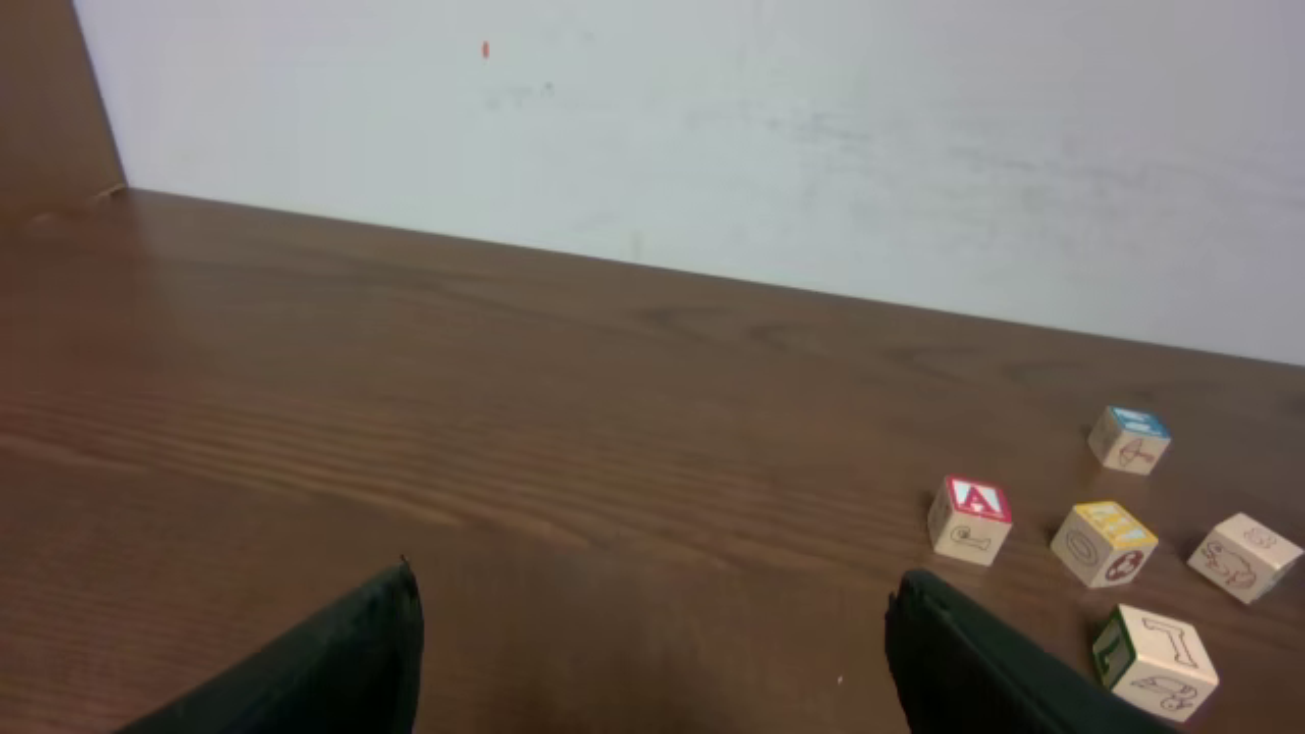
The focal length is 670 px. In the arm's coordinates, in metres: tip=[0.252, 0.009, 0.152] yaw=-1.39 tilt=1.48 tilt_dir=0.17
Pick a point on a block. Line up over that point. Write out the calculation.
Block: at (1153, 663)
Going straight down, the gripper lands: below the picture
Gap right in the picture ~ 0.220 m
Gap up in the picture ~ 0.099 m
Picture right, in the arm's axes = (cos(yaw), sin(yaw)) = (cos(-1.39), sin(-1.39)) = (0.180, -0.984)
Picture up, in the arm's axes = (-sin(yaw), cos(yaw)) = (0.984, 0.180)
Move = gap right * picture right + gap up * picture up = 0.220 * (0.180, -0.984) + 0.099 * (0.984, 0.180) = (0.137, -0.199) m
New position = tip + move = (0.252, 0.009) + (0.137, -0.199) = (0.389, -0.190) m
Length of the move = sqrt(0.137**2 + (-0.199)**2) = 0.242 m
Lined up to begin with (within 0.02 m)? 0.242 >= 0.02, so no
